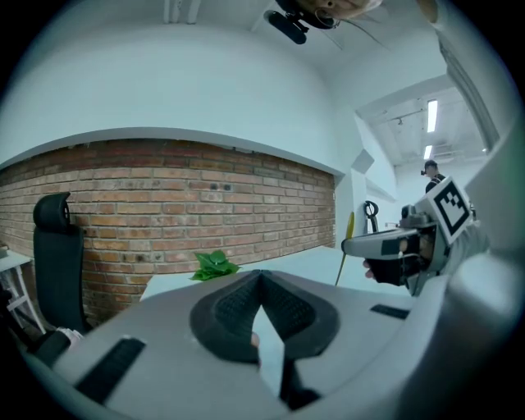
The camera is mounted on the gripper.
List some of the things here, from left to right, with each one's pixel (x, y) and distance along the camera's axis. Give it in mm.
green leafy plant: [215, 264]; 376 mm
white desk: [320, 264]; 647 mm

